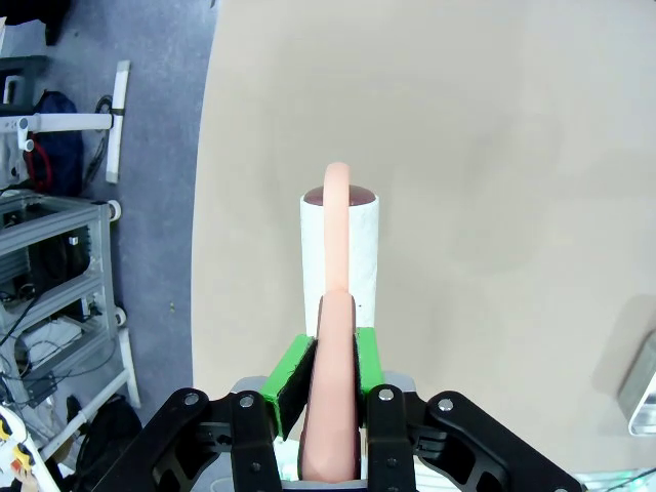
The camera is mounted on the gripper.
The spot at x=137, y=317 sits 1486 millimeters from the camera.
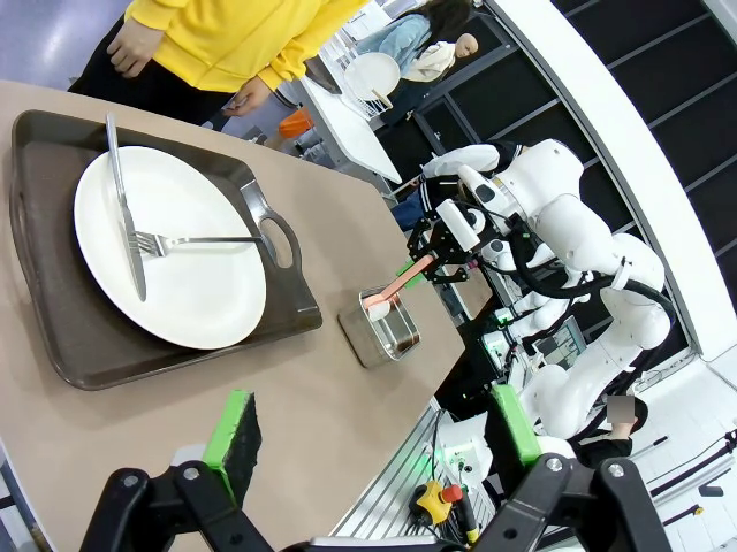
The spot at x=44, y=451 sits 215 millimeters from the camera.
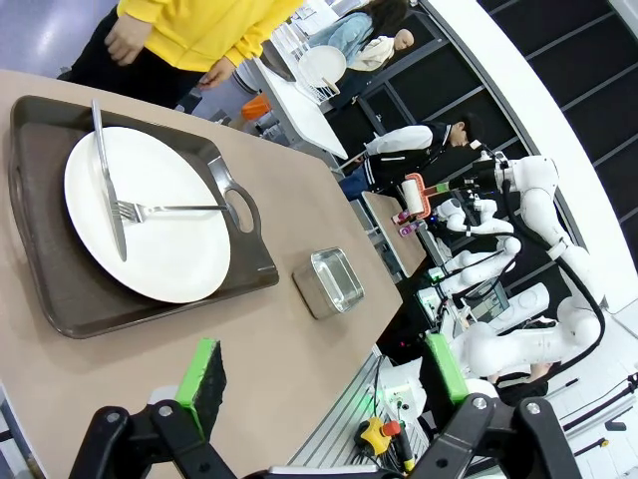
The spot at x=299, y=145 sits 1361 millimeters from the camera.
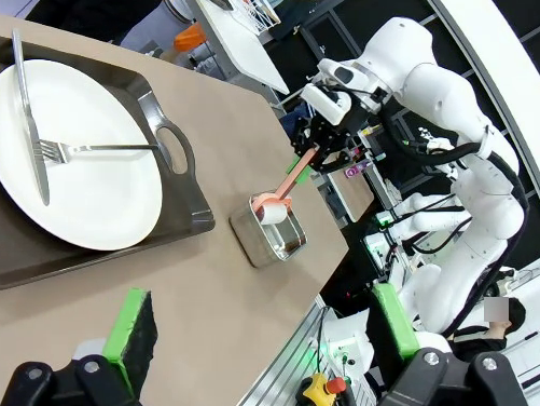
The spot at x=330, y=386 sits 836 millimeters from the camera.
